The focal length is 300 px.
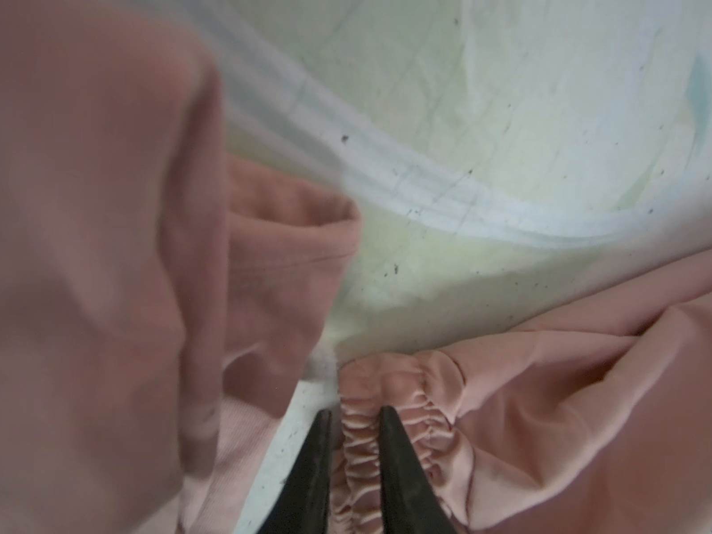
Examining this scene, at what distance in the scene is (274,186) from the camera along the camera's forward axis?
2.99 inches

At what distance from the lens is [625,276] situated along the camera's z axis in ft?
0.554

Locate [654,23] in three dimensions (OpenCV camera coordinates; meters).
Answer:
(0.113, -0.086, 0.109)

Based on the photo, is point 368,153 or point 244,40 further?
point 368,153

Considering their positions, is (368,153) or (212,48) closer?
(212,48)

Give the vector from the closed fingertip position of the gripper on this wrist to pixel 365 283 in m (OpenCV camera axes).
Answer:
(0.003, -0.043, 0.005)

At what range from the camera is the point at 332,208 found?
0.080 meters

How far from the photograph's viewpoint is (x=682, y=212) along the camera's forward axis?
0.169m

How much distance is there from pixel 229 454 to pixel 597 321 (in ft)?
0.583

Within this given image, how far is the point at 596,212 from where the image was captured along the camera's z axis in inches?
5.41

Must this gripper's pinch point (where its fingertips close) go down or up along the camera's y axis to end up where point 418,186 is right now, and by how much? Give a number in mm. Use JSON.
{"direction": "up", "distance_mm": 72}

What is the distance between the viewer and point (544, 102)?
0.102 m

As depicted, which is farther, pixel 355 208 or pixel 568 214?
pixel 568 214

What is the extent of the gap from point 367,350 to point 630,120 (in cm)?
14.2

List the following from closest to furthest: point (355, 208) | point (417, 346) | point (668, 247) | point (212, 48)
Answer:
point (212, 48) → point (355, 208) → point (417, 346) → point (668, 247)

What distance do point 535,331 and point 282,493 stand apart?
12.7cm

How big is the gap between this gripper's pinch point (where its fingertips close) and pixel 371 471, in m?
0.027

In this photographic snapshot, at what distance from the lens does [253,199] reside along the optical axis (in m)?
0.074

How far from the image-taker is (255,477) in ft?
0.340

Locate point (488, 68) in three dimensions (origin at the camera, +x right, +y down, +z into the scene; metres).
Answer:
(0.040, -0.056, 0.089)

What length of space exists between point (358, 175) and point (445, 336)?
76 millimetres

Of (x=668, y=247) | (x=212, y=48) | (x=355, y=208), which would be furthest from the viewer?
(x=668, y=247)

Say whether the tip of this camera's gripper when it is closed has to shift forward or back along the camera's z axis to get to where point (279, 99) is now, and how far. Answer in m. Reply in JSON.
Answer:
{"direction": "back", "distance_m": 0.026}

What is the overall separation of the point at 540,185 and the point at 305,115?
0.095m

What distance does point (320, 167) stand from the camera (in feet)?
0.262

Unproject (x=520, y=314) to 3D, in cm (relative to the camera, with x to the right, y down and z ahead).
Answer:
(7.8, 2.1, 14.2)

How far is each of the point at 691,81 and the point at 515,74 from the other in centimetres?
10.8
